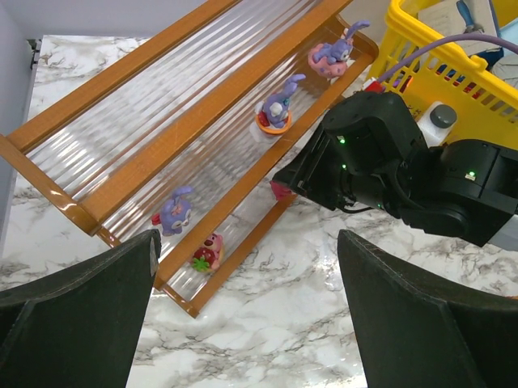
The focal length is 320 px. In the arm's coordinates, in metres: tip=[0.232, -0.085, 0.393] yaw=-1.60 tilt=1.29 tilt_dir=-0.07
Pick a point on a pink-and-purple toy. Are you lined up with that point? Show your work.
Pink-and-purple toy: pixel (328, 58)
Going straight down, the gripper lands at: (223, 307)
Gap right in the picture: about 0.130 m
Gap up in the picture: about 0.330 m
Picture right, in the arm's axes = (cos(yaw), sin(yaw)) = (cos(-1.60), sin(-1.60)) = (-0.029, -1.000)
Picture up, in the arm's axes = (-sin(yaw), cos(yaw)) = (1.000, -0.029)
Move = gap right * picture right + gap up * picture up = 0.130 * (-0.029, -1.000) + 0.330 * (1.000, -0.029) = (0.326, -0.140) m
New position = tip + move = (0.232, -0.085) + (0.326, -0.140) = (0.558, -0.225) m
Length of the move = sqrt(0.326^2 + (-0.140)^2) = 0.355 m
Lined up (within 0.02 m)? 0.355 >= 0.02, so no
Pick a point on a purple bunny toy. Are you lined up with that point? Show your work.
Purple bunny toy: pixel (173, 216)
Going straight down, the gripper lands at: (223, 307)
Gap right in the picture: about -0.060 m
Gap up in the picture: about 0.071 m
Picture right, in the arm's axes = (cos(yaw), sin(yaw)) = (cos(-1.60), sin(-1.60)) = (-0.029, -1.000)
Picture up, in the arm's axes = (-sin(yaw), cos(yaw)) = (1.000, -0.029)
Move = gap right * picture right + gap up * picture up = -0.060 * (-0.029, -1.000) + 0.071 * (1.000, -0.029) = (0.073, 0.058) m
New position = tip + move = (0.232, -0.085) + (0.073, 0.058) = (0.305, -0.027) m
Length of the move = sqrt(0.073^2 + 0.058^2) = 0.093 m
Lined up (within 0.02 m)? 0.093 >= 0.02, so no
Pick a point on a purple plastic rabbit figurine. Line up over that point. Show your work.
Purple plastic rabbit figurine: pixel (276, 107)
Going straight down, the gripper lands at: (223, 307)
Gap right in the picture: about 0.045 m
Gap up in the picture: about 0.203 m
Picture right, in the arm's axes = (cos(yaw), sin(yaw)) = (cos(-1.60), sin(-1.60)) = (-0.029, -1.000)
Picture up, in the arm's axes = (-sin(yaw), cos(yaw)) = (1.000, -0.029)
Move = gap right * picture right + gap up * picture up = 0.045 * (-0.029, -1.000) + 0.203 * (1.000, -0.029) = (0.202, -0.051) m
New position = tip + move = (0.232, -0.085) + (0.202, -0.051) = (0.434, -0.136) m
Length of the move = sqrt(0.202^2 + (-0.051)^2) = 0.208 m
Already lined up (within 0.02 m)? 0.208 >= 0.02, so no
